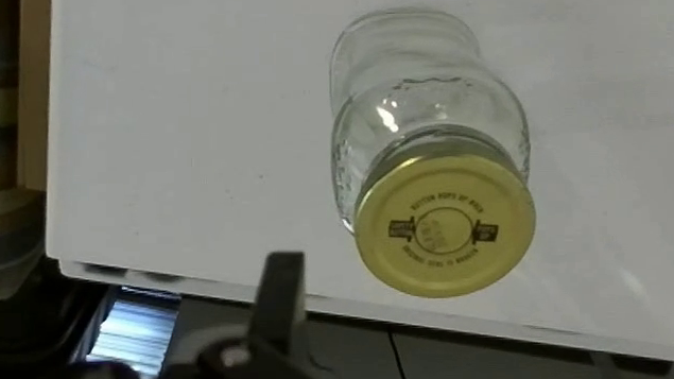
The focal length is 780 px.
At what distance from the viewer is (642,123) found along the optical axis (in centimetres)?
44.9

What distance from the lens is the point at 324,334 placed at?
1056 millimetres

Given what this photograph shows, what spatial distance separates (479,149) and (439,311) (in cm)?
26.0

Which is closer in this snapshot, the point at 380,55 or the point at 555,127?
the point at 380,55

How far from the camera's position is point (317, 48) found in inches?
16.97

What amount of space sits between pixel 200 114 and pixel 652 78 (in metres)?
0.258

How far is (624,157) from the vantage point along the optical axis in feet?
1.504

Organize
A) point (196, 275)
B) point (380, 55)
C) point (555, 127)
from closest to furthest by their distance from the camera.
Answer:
point (380, 55)
point (555, 127)
point (196, 275)

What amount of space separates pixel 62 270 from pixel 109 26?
0.555 ft

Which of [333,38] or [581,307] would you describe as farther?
[581,307]

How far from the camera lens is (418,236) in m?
0.280

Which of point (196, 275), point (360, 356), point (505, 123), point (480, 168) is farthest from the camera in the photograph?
point (360, 356)

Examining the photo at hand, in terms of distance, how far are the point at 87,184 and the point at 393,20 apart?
0.668 feet

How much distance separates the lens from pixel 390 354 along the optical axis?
1029 millimetres

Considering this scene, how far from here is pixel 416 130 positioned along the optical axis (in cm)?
28.3

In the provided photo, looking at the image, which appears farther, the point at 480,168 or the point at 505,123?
the point at 505,123

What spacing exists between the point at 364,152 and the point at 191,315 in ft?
2.582

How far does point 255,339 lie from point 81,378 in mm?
27

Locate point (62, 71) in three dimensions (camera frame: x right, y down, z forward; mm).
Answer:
(-149, -64, 434)

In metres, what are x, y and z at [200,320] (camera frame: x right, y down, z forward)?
(-0.178, 0.172, 1.032)

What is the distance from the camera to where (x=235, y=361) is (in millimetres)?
114

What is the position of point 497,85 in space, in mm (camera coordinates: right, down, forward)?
(64, -42, 309)

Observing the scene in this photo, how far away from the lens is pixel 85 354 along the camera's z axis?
0.925 metres
